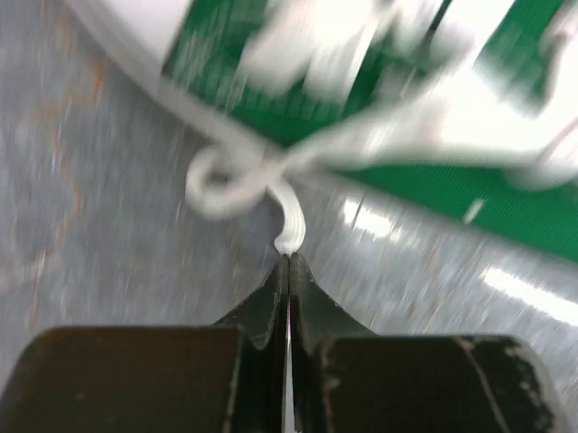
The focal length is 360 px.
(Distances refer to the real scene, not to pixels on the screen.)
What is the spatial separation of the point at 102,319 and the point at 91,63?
0.108 m

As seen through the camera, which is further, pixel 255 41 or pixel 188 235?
pixel 188 235

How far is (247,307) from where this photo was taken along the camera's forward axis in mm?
92

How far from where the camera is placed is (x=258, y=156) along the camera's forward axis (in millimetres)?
119

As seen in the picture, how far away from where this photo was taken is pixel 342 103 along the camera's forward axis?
0.095 meters

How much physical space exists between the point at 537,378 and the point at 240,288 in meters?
0.134

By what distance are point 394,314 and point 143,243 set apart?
113 millimetres

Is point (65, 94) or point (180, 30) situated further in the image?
point (65, 94)

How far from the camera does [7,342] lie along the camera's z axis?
0.169 m

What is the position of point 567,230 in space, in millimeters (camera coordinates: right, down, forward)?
(84, 4, 106)

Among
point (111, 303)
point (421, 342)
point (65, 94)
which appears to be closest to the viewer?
point (421, 342)

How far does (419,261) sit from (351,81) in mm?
96

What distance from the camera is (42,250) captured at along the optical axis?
151mm

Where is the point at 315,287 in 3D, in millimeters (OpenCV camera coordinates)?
(8, 21, 109)

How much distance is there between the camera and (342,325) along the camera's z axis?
0.079m

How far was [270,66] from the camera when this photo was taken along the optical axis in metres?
0.081

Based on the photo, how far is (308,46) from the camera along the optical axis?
7.5cm

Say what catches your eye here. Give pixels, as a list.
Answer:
- white lace (291, 218)
